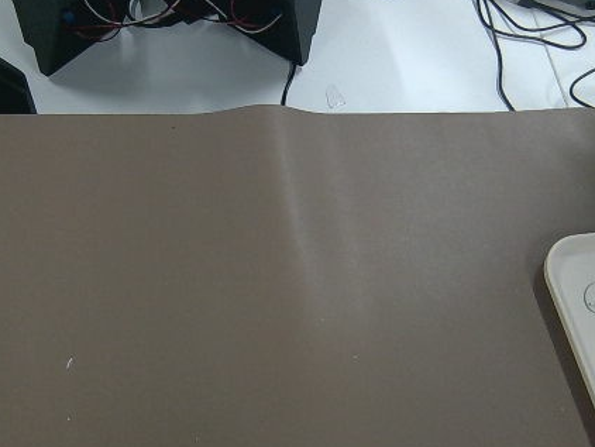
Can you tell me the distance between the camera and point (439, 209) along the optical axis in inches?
20.42

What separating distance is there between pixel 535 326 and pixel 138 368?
284 mm

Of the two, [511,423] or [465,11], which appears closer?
[511,423]

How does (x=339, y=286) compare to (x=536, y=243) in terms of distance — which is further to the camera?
(x=536, y=243)

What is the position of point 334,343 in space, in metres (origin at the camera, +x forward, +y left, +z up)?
(0.452, -0.026, -0.083)

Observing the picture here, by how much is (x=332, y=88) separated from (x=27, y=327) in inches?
16.16

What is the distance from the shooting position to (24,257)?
44.9cm

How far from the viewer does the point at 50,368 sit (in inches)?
16.30

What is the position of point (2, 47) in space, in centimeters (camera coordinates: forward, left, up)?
(66.4, 29.7, 17.7)

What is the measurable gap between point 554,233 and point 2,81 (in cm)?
44.3

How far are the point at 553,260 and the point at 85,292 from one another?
34.4 centimetres

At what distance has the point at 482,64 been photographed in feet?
2.480

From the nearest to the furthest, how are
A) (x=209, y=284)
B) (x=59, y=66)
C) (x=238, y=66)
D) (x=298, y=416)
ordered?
(x=298, y=416)
(x=209, y=284)
(x=59, y=66)
(x=238, y=66)

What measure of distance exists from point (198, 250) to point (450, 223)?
19.6 cm

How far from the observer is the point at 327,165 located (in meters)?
0.524

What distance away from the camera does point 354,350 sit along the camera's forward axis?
45.1 centimetres

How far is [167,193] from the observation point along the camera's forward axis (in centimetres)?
49.0

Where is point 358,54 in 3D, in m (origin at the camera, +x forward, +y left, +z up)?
(0.734, -0.067, 0.185)

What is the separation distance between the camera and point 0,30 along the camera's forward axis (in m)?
0.674

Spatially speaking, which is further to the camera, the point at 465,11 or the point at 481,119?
the point at 465,11

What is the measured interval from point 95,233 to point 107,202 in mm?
27

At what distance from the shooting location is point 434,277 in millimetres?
489

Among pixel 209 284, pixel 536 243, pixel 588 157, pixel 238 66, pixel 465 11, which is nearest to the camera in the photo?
pixel 209 284
